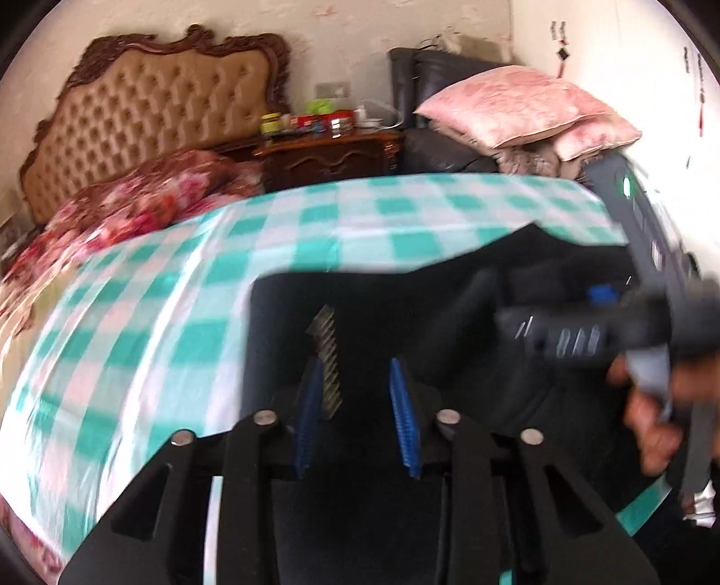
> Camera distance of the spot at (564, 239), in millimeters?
That's 281 millimeters.
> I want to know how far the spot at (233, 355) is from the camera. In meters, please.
Estimated at 0.230 meters.
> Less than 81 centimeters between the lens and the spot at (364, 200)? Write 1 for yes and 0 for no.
1
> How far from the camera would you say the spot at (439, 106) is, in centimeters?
I'd estimate 86.1 centimeters.
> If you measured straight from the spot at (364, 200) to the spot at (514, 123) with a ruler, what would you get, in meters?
approx 0.556 meters
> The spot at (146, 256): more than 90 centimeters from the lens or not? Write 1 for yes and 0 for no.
0
